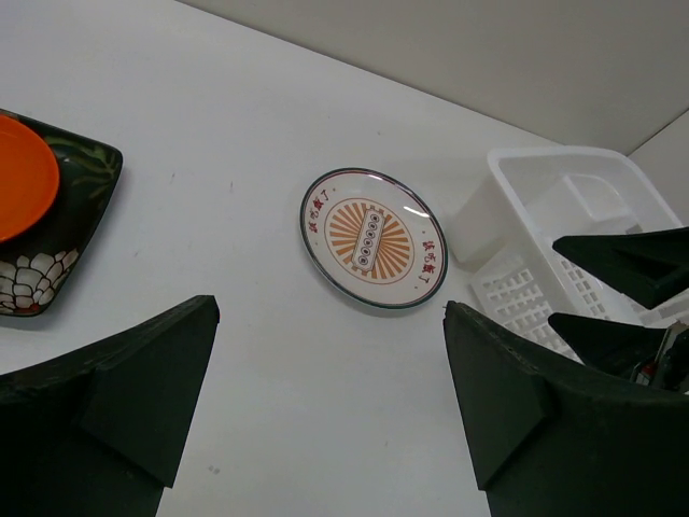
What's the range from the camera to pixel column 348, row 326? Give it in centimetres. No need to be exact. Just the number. 46
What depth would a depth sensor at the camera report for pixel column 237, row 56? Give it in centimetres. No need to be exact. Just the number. 60
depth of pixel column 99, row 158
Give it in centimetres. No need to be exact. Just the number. 41
